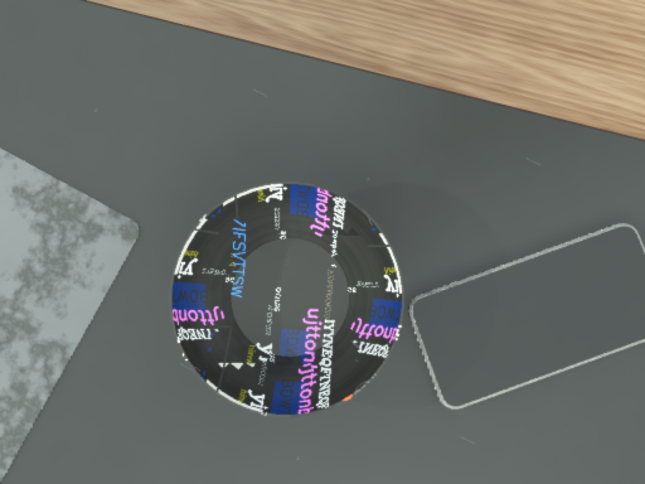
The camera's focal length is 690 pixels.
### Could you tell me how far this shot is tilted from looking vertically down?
4 deg

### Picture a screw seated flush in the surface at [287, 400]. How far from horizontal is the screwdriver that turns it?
32 deg

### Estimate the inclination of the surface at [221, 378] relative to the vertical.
30 deg

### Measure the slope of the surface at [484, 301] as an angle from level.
0 deg

